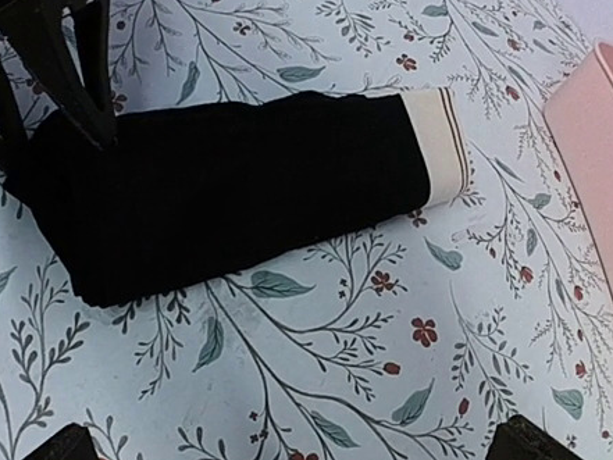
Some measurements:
Prompt: Please verify whether the lens is less than 50 cm from the spot at 266,117. Write 1 for yes and 0 for no.
Response: 1

Prompt: Please verify whether the lens is less than 10 cm from the spot at 127,67. Write 1 for yes and 0 for no.
Response: 0

Prompt: Please verify whether the lens is less than 30 cm from the spot at 142,234. Write 1 for yes and 0 for no.
Response: 1

Prompt: Please verify whether the lens is less than 20 cm from the spot at 585,450. Write 1 for yes and 0 for no.
Response: 0

Prompt: Please verify whether the lens is less than 50 cm from the spot at 174,106. Write 1 for yes and 0 for no.
Response: 1

Prompt: Please verify whether the lens is less than 30 cm from the spot at 191,320. Write 1 for yes and 0 for no.
Response: 1

Prompt: Give me the range from the camera to the spot at 21,88.
Response: ~22.5 cm

Prompt: How far is the spot at 174,106 to the spot at 585,450?
Response: ~33.4 cm

